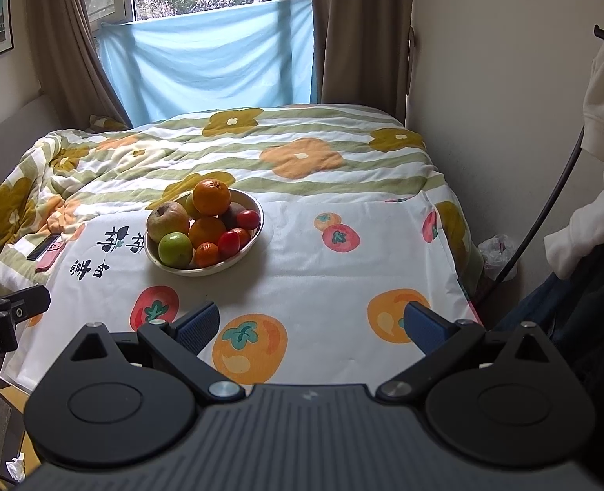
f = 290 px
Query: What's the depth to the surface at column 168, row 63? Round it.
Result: About 134 centimeters
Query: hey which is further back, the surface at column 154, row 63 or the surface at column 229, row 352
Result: The surface at column 154, row 63
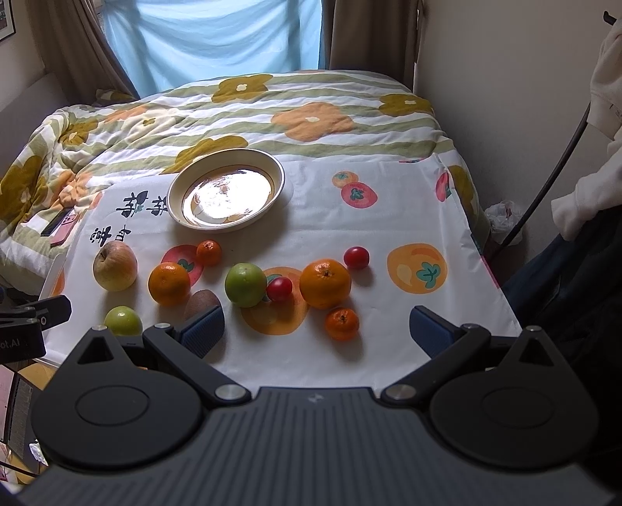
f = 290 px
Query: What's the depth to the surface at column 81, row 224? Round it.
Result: About 44 centimeters
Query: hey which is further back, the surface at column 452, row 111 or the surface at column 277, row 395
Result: The surface at column 452, row 111
